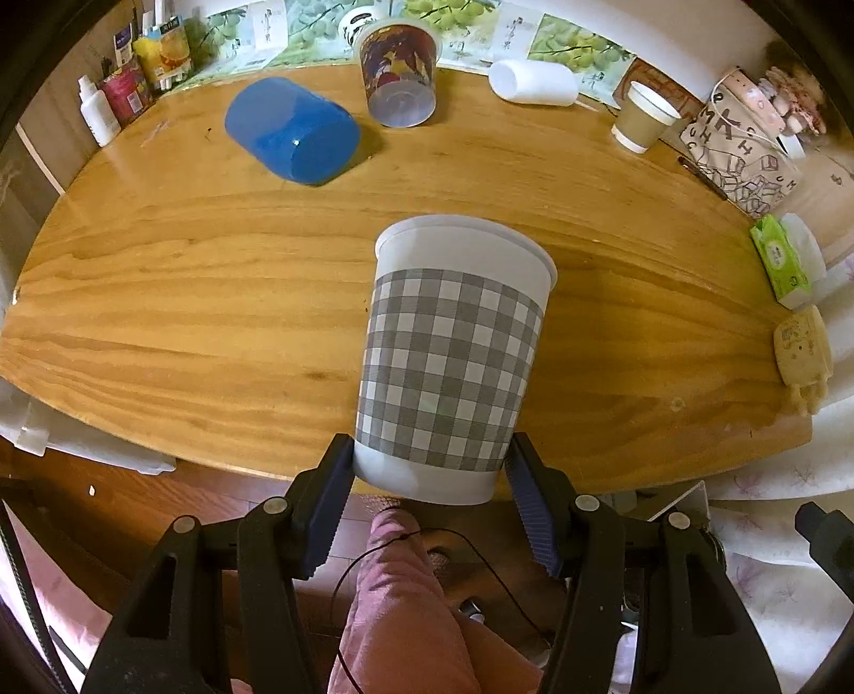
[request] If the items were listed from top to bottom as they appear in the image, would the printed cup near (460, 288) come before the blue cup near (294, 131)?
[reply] no
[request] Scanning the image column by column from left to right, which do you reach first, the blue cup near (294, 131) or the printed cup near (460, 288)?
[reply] the blue cup
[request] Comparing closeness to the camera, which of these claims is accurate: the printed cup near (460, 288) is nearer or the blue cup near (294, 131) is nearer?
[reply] the printed cup is nearer
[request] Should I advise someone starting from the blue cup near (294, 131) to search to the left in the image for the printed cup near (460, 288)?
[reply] no
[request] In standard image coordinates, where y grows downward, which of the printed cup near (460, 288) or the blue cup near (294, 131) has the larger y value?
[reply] the printed cup
